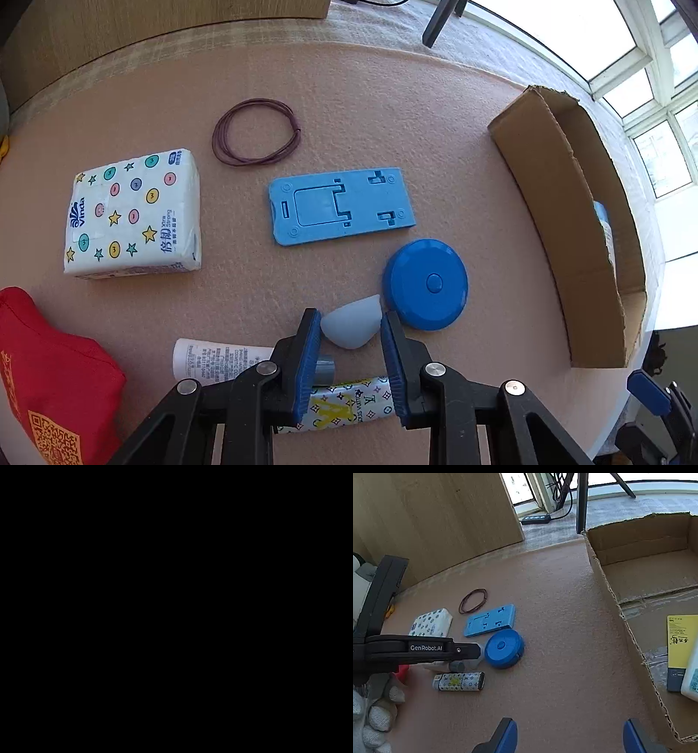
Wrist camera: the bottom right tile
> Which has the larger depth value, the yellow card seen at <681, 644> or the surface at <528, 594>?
the surface at <528, 594>
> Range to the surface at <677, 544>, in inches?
10.7 inches
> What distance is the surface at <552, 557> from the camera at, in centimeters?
36.7 centimeters
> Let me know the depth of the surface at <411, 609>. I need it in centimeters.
46.4 centimeters
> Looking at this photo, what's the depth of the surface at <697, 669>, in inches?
5.6 inches
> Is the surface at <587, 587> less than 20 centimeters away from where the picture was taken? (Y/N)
N
